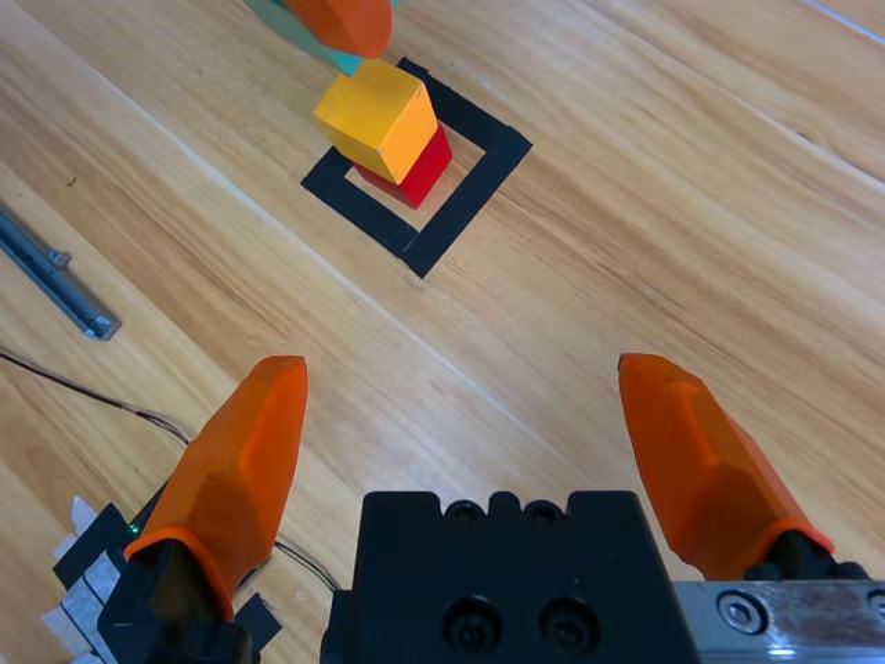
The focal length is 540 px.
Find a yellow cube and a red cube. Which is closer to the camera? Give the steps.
Yellow cube: pixel (376, 116), depth ≈ 24.7 cm
Red cube: pixel (429, 169), depth ≈ 30.1 cm
Depths: 24.7 < 30.1
Closer: yellow cube
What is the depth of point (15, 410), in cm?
35.2
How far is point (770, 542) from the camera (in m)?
0.089
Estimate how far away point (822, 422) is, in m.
0.274
